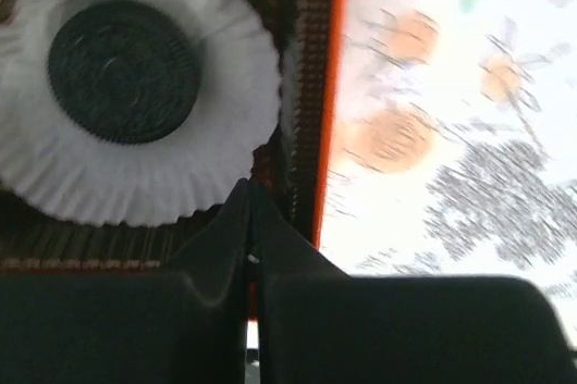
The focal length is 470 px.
Considering the gripper fingers open to 0.02 m, is the black cookie too wide to fit between them?
A) No
B) Yes
B) Yes
For the black cookie to end up horizontally centred in the image, which way sideways does it need to move?
A) right
B) left
A) right
